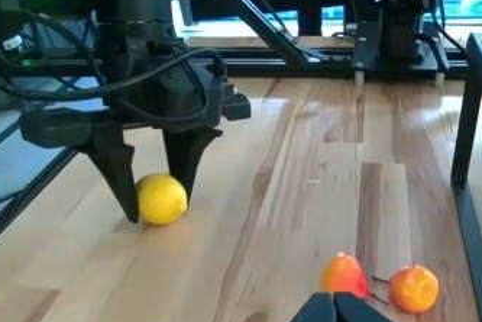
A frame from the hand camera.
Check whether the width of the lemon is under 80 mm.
Yes
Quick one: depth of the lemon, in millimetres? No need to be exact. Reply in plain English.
From the look of it, the lemon is 394 mm from the camera.
